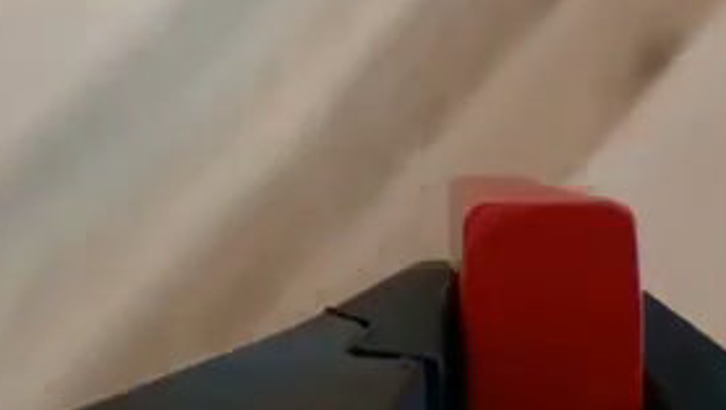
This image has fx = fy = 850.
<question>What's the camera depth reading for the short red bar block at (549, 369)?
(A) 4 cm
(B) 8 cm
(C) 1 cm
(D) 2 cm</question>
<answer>B</answer>
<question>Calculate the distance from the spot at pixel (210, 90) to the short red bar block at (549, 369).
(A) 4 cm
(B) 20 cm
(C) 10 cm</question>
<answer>B</answer>
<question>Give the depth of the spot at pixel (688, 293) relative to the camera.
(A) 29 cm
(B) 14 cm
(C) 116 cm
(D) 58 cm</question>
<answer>A</answer>
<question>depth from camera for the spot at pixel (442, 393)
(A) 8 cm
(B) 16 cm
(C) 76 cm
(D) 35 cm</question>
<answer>A</answer>
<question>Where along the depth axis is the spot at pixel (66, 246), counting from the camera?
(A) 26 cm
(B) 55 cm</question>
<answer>A</answer>
